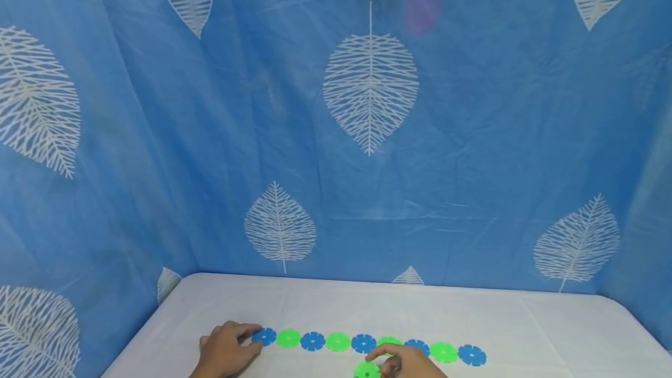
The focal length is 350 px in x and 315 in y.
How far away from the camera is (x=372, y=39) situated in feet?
1.998

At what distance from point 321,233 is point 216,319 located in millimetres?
307

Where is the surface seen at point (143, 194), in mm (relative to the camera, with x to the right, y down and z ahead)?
(-397, 13, 698)

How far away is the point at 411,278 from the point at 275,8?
26.04 inches

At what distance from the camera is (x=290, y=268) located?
0.829 metres

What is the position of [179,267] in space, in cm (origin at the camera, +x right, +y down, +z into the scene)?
(-38.1, 21.2, 81.0)

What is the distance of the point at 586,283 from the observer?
75.9cm

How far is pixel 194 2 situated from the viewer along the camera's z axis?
599 millimetres

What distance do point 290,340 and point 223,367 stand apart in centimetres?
14.9

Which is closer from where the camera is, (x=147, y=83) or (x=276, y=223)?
(x=147, y=83)

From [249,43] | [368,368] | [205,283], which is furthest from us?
[205,283]

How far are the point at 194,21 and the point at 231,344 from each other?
0.623 metres

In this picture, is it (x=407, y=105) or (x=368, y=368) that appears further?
(x=407, y=105)

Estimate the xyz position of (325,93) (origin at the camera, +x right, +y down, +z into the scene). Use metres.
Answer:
(-0.020, -0.189, 0.645)

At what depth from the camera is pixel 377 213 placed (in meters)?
0.743

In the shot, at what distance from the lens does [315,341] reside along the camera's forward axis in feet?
2.109

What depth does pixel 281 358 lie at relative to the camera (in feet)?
1.975

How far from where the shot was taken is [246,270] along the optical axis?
83.5cm

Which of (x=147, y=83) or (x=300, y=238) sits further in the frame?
(x=300, y=238)

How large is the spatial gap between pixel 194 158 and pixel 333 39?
1.194 ft

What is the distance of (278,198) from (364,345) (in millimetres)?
372

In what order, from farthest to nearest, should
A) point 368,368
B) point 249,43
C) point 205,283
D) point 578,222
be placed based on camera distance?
point 205,283 > point 578,222 > point 249,43 > point 368,368

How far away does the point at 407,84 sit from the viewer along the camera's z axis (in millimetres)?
638
